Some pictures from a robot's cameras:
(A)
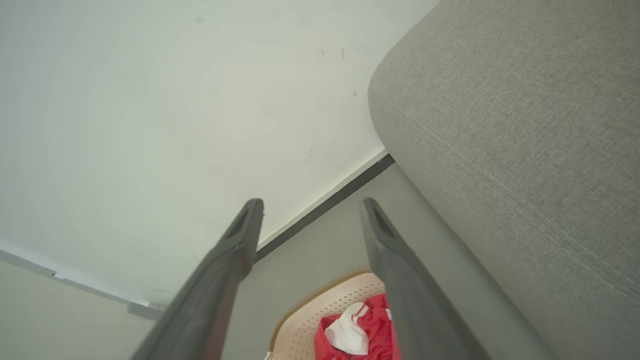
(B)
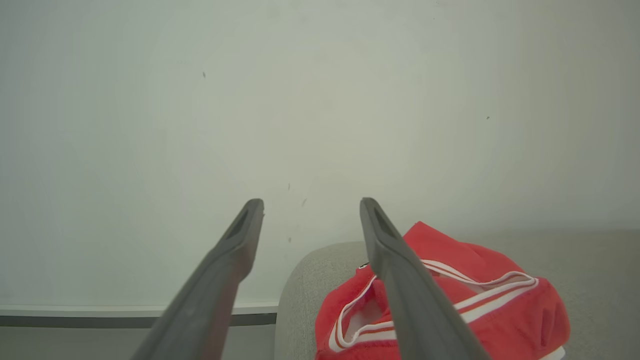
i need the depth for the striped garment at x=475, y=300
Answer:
around 7.0 inches
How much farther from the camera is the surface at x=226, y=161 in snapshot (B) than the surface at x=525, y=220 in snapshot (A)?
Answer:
11.1 inches
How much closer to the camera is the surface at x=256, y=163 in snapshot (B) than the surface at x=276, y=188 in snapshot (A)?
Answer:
10.2 inches
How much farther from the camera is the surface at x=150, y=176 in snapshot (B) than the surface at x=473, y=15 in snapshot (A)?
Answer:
6.9 inches
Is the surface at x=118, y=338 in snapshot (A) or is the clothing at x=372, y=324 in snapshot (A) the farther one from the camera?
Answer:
the surface at x=118, y=338 in snapshot (A)
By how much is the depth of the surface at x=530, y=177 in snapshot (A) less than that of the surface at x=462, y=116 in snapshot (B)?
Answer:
12.0 inches
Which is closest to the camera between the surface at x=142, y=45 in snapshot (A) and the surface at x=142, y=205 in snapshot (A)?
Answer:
the surface at x=142, y=45 in snapshot (A)
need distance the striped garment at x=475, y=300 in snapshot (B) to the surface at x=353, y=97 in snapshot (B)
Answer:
around 14.8 inches
